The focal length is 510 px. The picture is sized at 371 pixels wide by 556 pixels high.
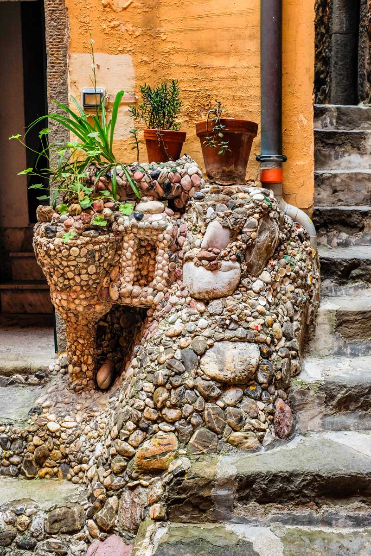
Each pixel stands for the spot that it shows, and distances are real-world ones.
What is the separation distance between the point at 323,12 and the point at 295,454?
5.92m

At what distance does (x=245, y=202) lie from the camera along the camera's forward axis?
2402 mm

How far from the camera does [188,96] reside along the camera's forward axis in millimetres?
3047

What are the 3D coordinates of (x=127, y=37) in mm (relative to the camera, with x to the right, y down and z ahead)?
(-345, -1425, 3016)

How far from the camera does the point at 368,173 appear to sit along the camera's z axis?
144 inches

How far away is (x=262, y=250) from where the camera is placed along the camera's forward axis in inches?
95.7

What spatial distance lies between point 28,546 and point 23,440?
53 cm

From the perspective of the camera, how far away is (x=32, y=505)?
7.91 feet

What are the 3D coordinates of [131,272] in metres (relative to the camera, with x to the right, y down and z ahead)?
(-0.28, -0.03, 2.60)

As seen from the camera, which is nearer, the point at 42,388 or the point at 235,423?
the point at 235,423

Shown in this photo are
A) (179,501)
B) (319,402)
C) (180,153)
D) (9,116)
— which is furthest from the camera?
(9,116)

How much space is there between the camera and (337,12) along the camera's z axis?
6.76m

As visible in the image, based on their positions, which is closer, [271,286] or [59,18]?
[271,286]

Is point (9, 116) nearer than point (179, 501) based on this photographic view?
No

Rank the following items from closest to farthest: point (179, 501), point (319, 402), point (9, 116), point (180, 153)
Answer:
point (179, 501) → point (319, 402) → point (180, 153) → point (9, 116)

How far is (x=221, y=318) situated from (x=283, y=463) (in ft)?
2.17

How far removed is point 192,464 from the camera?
2.08 metres

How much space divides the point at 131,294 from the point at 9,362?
1352 mm

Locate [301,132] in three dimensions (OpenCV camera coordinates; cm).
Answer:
(71, -88, 309)

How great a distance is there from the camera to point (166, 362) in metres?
2.31

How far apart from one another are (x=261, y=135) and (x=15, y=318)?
3203 mm

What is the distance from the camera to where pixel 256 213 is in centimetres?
239

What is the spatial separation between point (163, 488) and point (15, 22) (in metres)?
5.41
